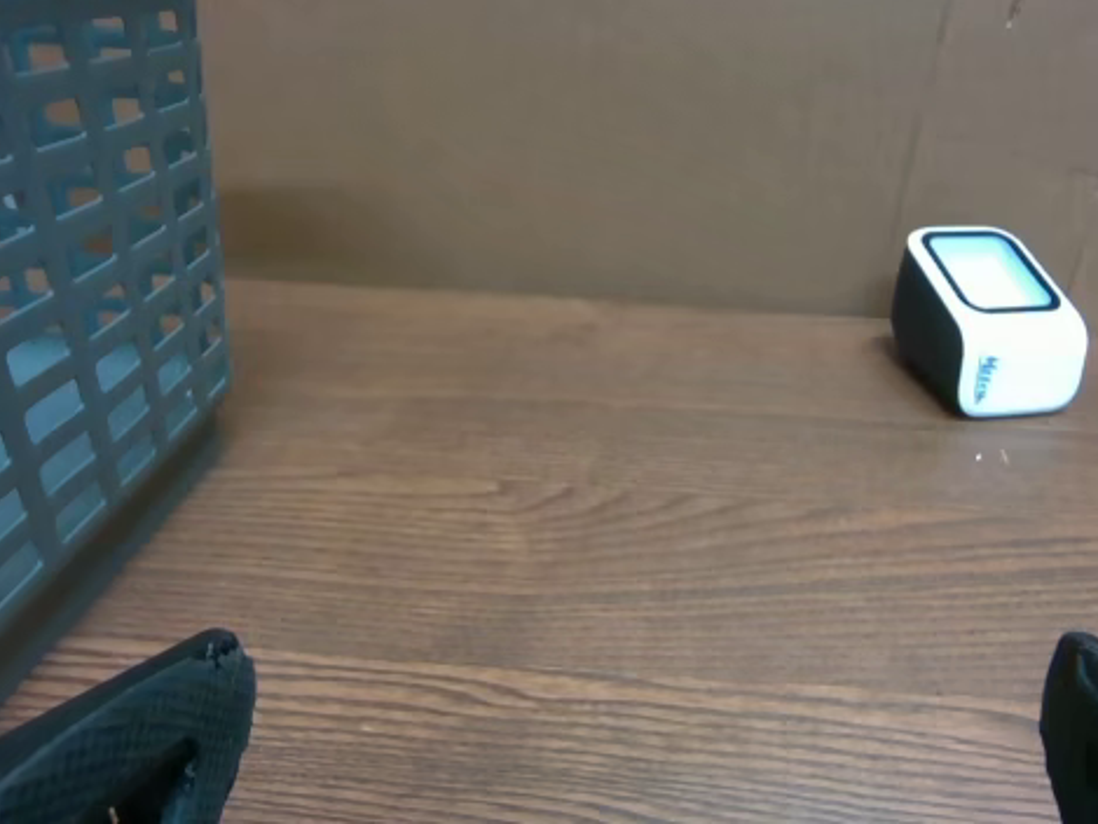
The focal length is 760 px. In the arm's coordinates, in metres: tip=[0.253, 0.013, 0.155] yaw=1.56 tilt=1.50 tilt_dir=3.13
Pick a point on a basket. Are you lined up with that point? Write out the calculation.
Basket: at (50, 286)
Spot straight below the gripper: below the picture
Gap right in the picture ≈ -0.196 m
Gap up in the picture ≈ 0.172 m
Picture right, in the arm's axes = (cos(yaw), sin(yaw)) = (cos(1.56), sin(1.56)) = (0.011, 1.000)
Picture up, in the arm's axes = (-sin(yaw), cos(yaw)) = (-1.000, 0.011)
Move = gap right × picture right + gap up × picture up = -0.196 × (0.011, 1.000) + 0.172 × (-1.000, 0.011) = (-0.174, -0.194) m
Target = tip + move = (0.253, 0.013) + (-0.174, -0.194) = (0.079, -0.181) m
Distance to move = √((-0.174)² + (-0.194)²) = 0.261 m
Lined up (within 0.02 m)? 0.261 ≥ 0.02, so no
